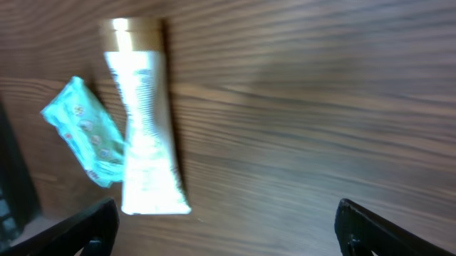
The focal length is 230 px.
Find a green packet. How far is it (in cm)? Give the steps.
Pixel: (75, 112)
Edge pixels: (71, 148), (111, 118)
Size in pixels = √((111 - 71)² + (148 - 118)²) = 50 px
True size ≈ 5.7 cm
Depth = focal length · true size / size in pixels = 230 · 5.7 / 50 = 26.2 cm
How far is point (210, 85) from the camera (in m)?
0.213
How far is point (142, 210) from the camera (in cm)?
26.8
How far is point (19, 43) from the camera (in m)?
0.305
